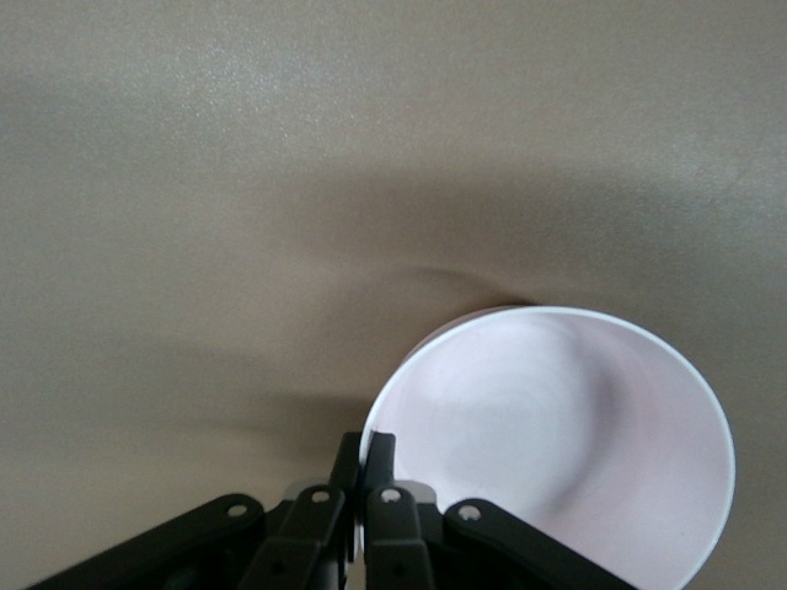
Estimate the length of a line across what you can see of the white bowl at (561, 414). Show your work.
Real size ≈ 10.4 cm
Edges: (402, 364), (732, 493)
Size in the image = √((732 − 402)² + (493 − 364)²) = 354 px
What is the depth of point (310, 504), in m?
0.115
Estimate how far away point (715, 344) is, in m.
0.174
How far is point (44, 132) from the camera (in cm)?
15.6
